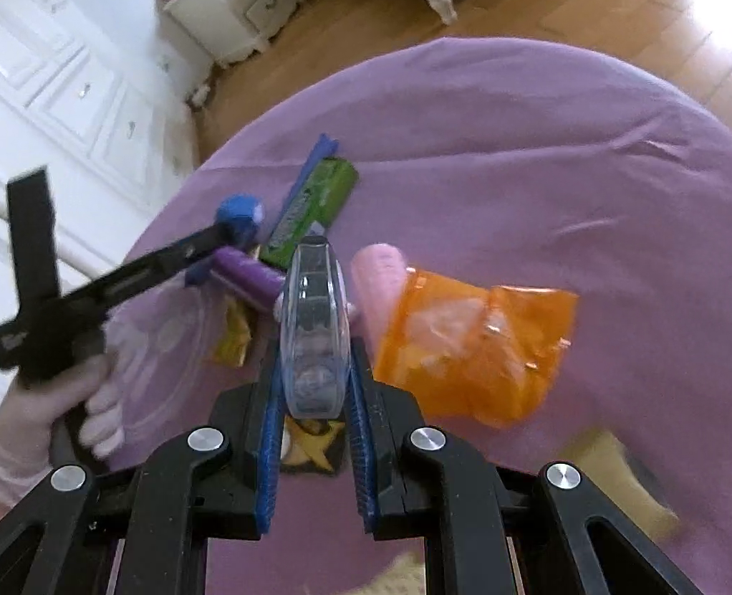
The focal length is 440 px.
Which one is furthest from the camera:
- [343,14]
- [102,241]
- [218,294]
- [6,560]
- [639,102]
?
[343,14]

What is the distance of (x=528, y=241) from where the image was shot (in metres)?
0.199

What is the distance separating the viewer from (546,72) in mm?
229

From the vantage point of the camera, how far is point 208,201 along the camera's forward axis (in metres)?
0.376

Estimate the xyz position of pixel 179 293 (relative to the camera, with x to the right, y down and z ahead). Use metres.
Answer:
(-0.149, -0.001, 0.335)

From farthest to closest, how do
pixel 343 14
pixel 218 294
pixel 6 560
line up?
pixel 343 14
pixel 218 294
pixel 6 560

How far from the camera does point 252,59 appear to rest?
7.455ft

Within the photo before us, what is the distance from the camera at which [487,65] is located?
259mm

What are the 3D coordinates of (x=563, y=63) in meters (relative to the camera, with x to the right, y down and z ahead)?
(0.126, -0.136, 0.224)

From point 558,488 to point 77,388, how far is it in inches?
10.21

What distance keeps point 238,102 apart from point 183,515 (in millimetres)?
2294

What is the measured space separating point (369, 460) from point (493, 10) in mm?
1616

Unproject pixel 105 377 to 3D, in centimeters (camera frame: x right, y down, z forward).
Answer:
(-16.0, 5.4, 24.1)

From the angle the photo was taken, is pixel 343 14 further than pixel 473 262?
Yes

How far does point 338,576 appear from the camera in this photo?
0.169m

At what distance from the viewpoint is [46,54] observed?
3.362 ft

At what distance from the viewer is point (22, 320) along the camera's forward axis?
198 mm

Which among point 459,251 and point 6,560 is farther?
point 459,251

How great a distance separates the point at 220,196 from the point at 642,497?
1.218 ft

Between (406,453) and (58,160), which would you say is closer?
(406,453)

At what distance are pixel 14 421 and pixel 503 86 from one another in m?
0.377

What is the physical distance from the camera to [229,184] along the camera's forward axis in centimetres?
36.8

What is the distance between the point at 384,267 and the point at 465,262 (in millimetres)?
41
